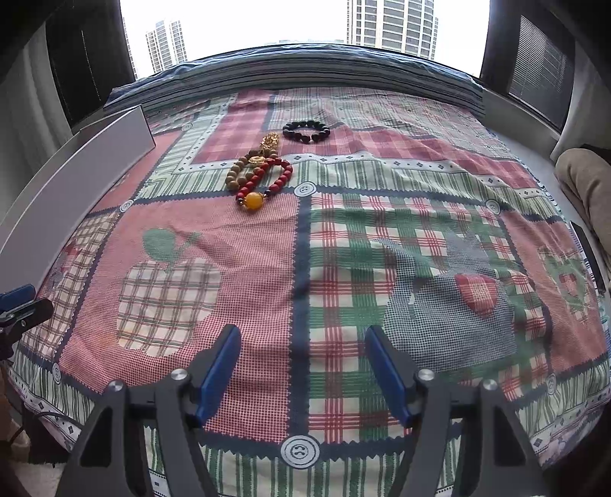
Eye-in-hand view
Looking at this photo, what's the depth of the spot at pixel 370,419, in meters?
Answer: 0.121 meters
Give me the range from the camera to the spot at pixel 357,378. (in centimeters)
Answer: 13.8 centimeters
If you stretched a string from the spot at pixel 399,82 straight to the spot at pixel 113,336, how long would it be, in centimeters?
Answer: 73.4 centimeters
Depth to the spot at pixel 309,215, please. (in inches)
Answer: 8.5 inches
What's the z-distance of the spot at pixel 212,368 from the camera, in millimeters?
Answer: 79 millimeters
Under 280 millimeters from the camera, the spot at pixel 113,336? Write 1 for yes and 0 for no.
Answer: 1
